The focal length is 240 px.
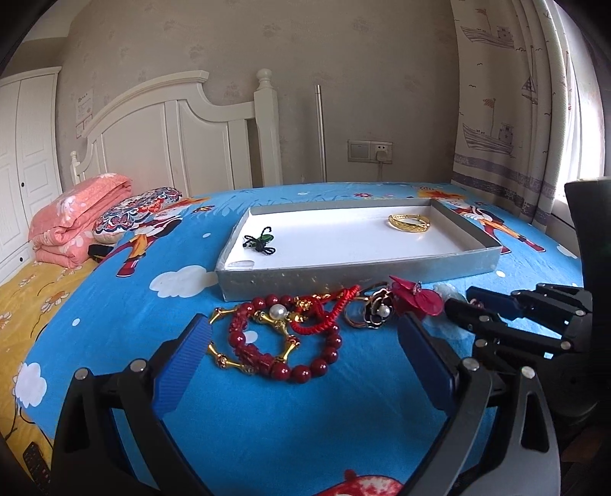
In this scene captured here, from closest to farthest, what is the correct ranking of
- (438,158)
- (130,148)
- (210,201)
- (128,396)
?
(128,396), (210,201), (438,158), (130,148)

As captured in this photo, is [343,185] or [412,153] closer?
[343,185]

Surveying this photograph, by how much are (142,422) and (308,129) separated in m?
0.950

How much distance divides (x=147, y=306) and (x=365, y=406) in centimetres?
21.3

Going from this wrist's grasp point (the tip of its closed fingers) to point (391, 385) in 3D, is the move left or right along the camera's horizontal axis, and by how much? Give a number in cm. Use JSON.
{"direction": "right", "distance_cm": 5.3}

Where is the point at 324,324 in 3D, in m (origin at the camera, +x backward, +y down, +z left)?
(-0.143, 0.046, -0.013)

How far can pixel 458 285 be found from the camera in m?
0.197

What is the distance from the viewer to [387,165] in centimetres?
85.2

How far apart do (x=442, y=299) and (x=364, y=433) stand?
117 mm

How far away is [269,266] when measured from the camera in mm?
246

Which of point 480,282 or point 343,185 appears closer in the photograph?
point 480,282

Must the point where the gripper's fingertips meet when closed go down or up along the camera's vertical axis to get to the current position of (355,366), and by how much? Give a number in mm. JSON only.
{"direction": "down", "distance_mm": 39}

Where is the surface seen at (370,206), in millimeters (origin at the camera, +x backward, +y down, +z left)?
(-347, -69, -101)

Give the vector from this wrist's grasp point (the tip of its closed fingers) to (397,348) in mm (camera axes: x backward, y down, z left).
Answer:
(-15, 33, -65)

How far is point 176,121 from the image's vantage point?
0.815 meters

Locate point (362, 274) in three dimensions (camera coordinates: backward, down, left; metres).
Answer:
(-0.187, 0.019, -0.047)

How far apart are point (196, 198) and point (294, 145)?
1.659 ft

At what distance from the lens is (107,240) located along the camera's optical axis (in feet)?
1.811

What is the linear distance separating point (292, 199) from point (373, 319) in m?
0.354

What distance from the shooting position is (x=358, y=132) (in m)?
0.811

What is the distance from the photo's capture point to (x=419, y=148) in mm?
797

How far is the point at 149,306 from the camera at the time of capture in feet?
0.637

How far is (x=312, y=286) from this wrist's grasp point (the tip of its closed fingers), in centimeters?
6.1

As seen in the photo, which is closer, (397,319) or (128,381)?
(128,381)

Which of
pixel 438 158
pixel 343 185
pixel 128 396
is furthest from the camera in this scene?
pixel 438 158

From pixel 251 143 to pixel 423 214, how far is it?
75.2cm

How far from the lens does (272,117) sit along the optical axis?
0.764 m
